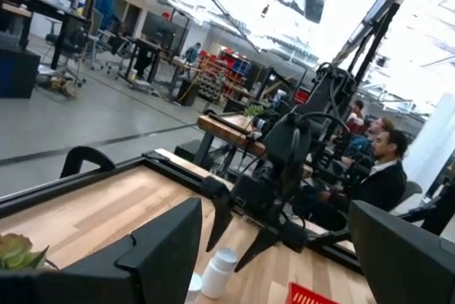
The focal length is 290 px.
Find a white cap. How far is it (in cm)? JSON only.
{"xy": [226, 255], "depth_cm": 44.1}
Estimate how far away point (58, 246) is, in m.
0.409
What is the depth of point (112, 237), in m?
0.474
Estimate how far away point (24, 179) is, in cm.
193.1
